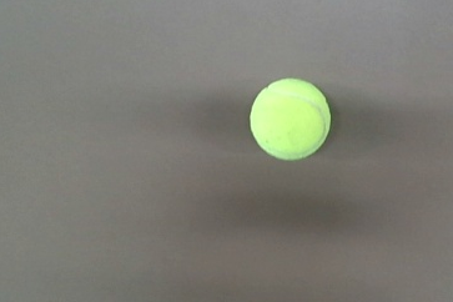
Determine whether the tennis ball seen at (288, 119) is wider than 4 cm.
yes
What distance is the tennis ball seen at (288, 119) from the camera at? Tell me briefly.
Looks like 37.4 cm.
